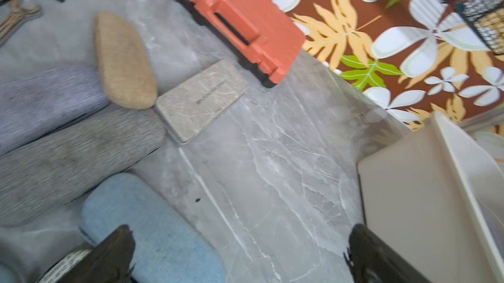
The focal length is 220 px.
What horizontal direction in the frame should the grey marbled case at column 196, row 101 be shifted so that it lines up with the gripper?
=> right
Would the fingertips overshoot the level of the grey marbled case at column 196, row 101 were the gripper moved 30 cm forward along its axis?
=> yes
